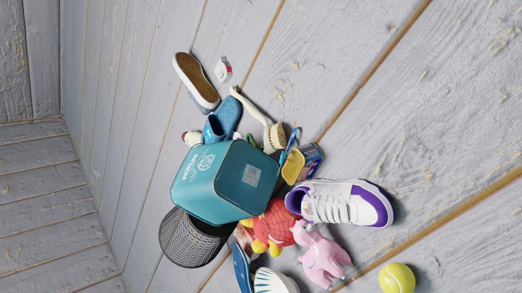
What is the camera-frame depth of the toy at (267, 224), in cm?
95.9
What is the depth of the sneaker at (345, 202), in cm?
76.9
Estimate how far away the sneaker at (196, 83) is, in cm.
117.4
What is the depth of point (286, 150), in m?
0.87
